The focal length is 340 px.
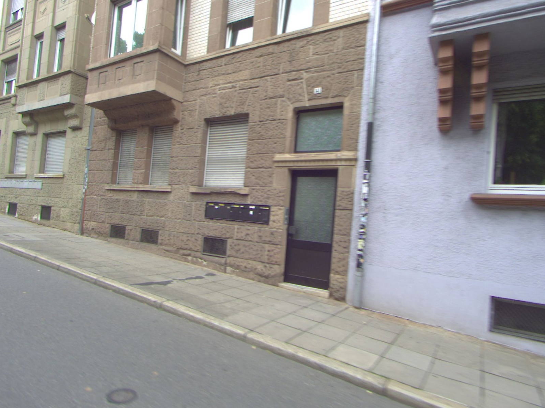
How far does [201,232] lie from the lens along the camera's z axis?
26.4ft

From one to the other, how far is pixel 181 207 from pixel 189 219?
39 cm

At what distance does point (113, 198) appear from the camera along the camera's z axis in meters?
10.0

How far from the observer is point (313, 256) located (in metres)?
6.69

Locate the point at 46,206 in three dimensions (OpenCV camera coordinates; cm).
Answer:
(-818, 8, 1230)

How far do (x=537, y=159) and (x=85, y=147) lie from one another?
43.7ft

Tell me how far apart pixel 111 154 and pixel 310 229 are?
689cm

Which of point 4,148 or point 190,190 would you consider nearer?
point 190,190

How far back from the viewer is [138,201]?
9.43 m

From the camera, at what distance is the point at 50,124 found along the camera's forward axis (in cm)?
1250

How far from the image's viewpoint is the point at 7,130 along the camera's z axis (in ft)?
47.4

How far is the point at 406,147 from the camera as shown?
18.8 feet

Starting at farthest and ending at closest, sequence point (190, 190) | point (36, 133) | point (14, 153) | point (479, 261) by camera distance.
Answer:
point (14, 153), point (36, 133), point (190, 190), point (479, 261)

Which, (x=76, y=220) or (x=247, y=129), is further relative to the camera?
(x=76, y=220)

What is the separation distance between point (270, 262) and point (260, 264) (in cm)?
27

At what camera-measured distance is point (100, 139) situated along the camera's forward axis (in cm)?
1061

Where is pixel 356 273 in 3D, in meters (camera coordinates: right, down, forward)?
(1.51, 1.21, 5.99)

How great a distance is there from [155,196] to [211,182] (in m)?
1.85

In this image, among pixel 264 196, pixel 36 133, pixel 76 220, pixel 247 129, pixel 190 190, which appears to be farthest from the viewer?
pixel 36 133

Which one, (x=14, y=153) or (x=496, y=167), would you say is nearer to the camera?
(x=496, y=167)

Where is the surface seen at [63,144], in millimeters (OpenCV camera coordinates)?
(-7566, -2064, 12330)

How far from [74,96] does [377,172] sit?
1010 centimetres

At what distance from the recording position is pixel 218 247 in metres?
8.42
